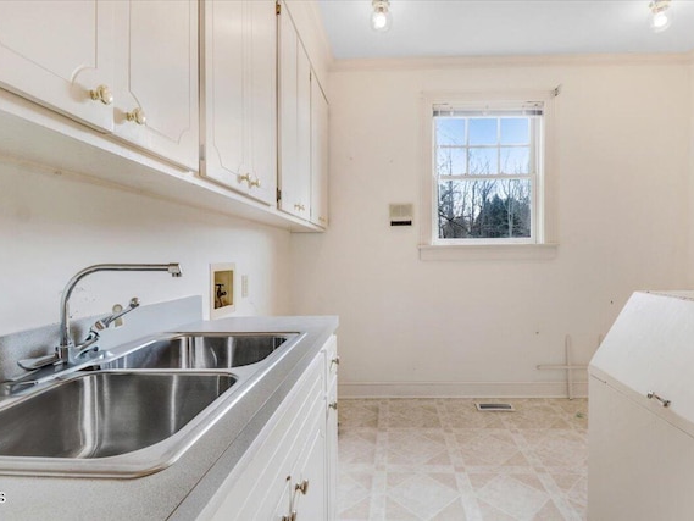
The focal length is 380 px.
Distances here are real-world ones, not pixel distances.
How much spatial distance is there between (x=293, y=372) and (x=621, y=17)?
3.03m

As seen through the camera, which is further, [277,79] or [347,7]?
[347,7]

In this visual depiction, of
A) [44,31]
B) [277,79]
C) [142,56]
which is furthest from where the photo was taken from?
[277,79]

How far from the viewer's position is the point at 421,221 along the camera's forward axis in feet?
9.78

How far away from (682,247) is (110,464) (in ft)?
12.3

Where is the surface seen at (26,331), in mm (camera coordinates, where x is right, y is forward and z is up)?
(-690, 832, -152)

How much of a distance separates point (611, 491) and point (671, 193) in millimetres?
2567

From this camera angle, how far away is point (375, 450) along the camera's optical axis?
2.21m

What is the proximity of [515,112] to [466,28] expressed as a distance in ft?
2.57

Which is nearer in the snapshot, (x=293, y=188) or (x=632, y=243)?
(x=293, y=188)

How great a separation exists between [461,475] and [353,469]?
0.57m

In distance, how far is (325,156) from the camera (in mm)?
2789

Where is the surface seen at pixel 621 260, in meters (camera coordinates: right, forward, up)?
(2.12, 2.89, 0.00)

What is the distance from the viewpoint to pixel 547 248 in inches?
114

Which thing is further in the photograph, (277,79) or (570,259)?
(570,259)

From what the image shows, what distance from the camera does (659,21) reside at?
2.20m

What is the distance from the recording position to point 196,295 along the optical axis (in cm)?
155

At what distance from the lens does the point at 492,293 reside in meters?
2.95

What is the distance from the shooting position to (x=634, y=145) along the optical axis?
2.87 meters

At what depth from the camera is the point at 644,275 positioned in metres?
2.88

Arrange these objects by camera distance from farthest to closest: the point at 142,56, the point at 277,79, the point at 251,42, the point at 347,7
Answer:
the point at 347,7 → the point at 277,79 → the point at 251,42 → the point at 142,56

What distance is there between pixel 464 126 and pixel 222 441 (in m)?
3.01

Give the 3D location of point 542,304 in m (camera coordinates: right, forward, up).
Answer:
(1.52, 2.93, -0.34)
